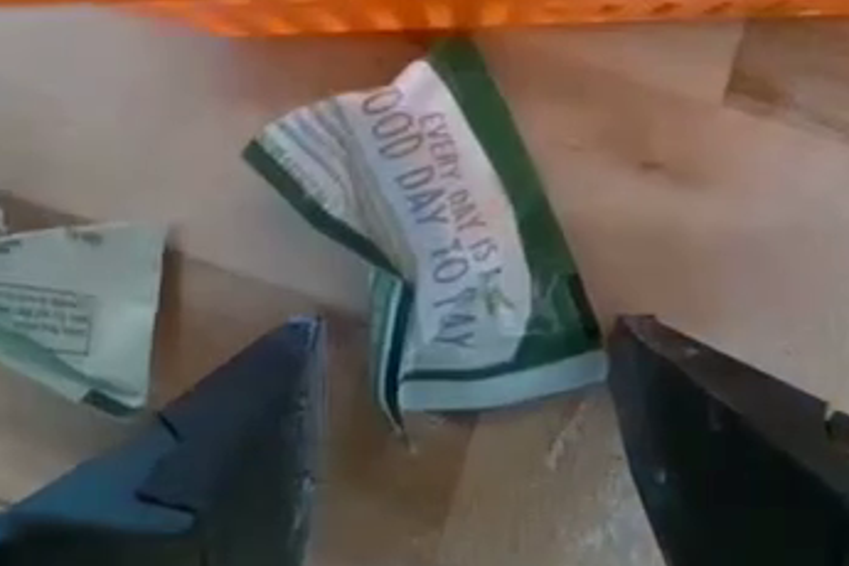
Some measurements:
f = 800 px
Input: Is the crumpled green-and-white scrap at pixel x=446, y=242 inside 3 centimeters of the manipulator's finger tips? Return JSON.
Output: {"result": true}
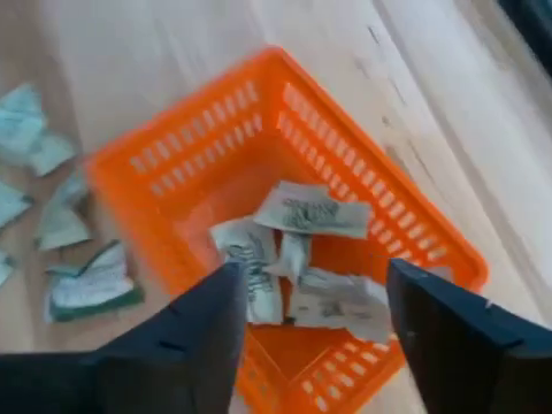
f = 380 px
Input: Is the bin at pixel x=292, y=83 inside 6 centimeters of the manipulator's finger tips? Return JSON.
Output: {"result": false}
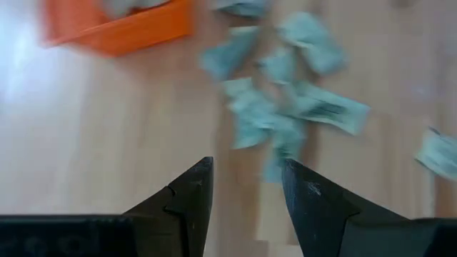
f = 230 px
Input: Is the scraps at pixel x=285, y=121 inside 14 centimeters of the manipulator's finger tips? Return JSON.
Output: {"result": true}
